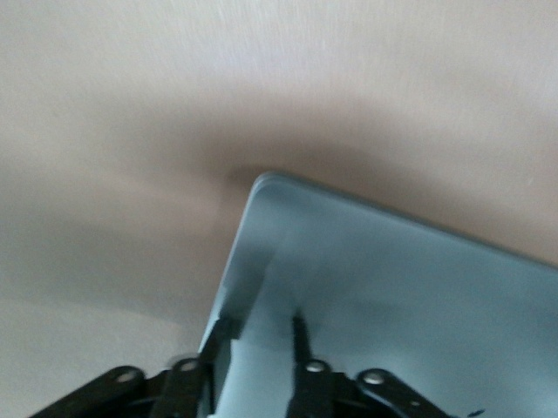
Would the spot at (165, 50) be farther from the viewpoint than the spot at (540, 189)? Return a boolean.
False
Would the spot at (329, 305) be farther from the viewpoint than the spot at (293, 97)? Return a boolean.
True
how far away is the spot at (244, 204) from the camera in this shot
14.4 cm
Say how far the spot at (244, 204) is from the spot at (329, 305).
6.3 cm
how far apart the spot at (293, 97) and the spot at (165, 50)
4.9 cm
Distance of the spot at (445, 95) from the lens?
12.8 cm
